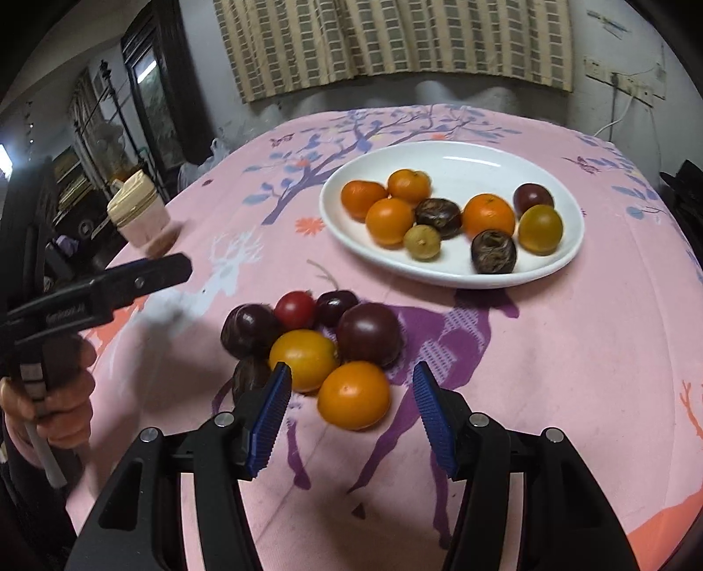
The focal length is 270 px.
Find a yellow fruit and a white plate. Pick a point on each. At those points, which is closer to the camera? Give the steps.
Yellow fruit: pixel (355, 395), depth ≈ 12.4 cm
White plate: pixel (462, 171), depth ≈ 28.4 cm
Compare the depths: 12.4 < 28.4
Closer: yellow fruit
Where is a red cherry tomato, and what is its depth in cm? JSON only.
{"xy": [294, 310], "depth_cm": 17.4}
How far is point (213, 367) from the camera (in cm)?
18.3
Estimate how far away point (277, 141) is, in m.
0.522
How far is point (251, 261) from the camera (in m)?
0.254
